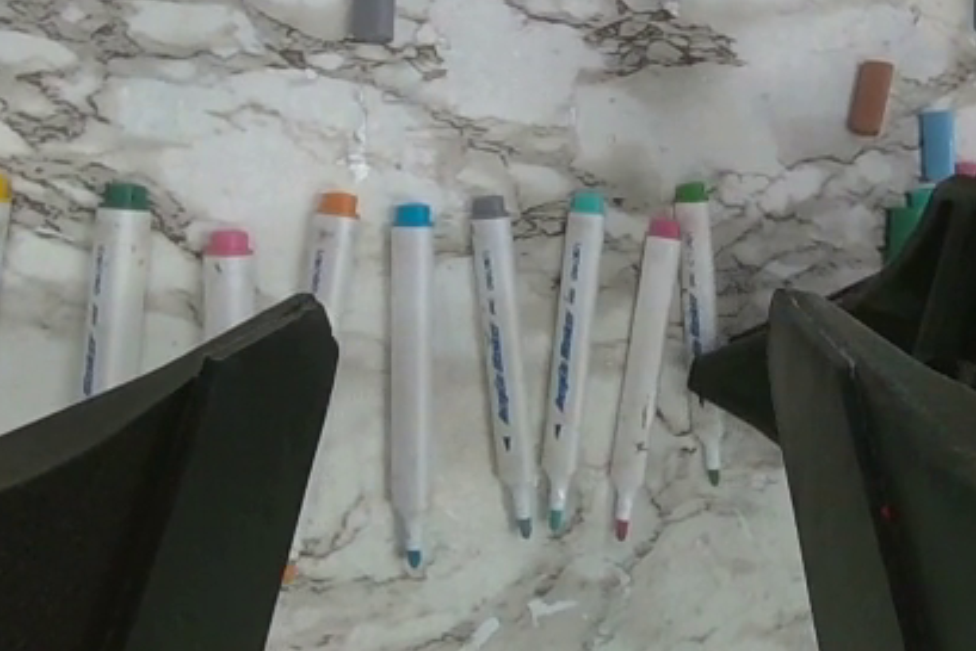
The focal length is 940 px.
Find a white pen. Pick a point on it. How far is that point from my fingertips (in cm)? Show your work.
Where the fingertips would meet: pixel (547, 312), depth ≈ 14.9 cm
White pen: pixel (662, 249), depth ≈ 33.0 cm
Forward = object depth − fingertip depth = 33.0 − 14.9 = 18.1 cm
Right of the fingertips ≈ 3.1 cm
Down from the fingertips ≈ 0.0 cm
Total distance = √(forward² + right² + down²) = √(18.1² + 3.1² + 0.0²) = 18.4 cm
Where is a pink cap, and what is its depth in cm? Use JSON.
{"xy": [232, 242], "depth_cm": 25.8}
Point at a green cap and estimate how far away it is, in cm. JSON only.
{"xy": [120, 194], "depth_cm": 24.2}
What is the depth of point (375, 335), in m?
0.287
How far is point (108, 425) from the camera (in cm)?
9.0
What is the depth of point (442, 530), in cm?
29.7
